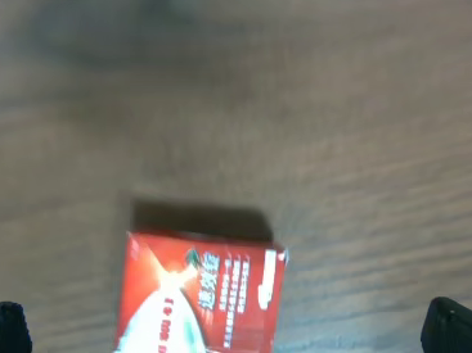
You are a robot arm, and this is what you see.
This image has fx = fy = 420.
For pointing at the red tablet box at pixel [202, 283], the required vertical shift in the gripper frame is down.
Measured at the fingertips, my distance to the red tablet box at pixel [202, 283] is 12.9 cm.
